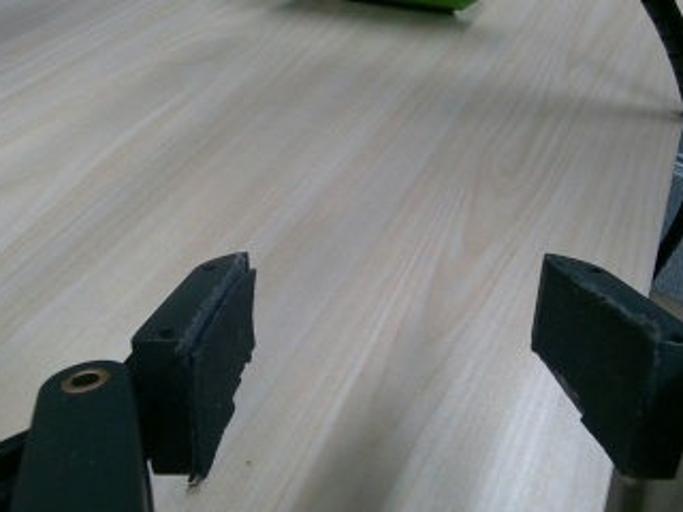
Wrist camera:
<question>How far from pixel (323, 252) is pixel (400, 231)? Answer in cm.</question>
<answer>approximately 3.3 centimetres</answer>
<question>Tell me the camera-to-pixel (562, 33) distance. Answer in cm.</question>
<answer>approximately 28.4 centimetres</answer>
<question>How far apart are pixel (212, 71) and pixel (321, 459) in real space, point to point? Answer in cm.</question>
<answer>approximately 19.6 centimetres</answer>
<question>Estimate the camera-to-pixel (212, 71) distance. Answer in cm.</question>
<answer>approximately 24.1 centimetres</answer>
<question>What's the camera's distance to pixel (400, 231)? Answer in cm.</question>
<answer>approximately 19.0 centimetres</answer>
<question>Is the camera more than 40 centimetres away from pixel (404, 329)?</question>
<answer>no</answer>
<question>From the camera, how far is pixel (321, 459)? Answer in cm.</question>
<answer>approximately 14.0 centimetres</answer>
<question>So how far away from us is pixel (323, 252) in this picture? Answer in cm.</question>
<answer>approximately 18.2 centimetres</answer>
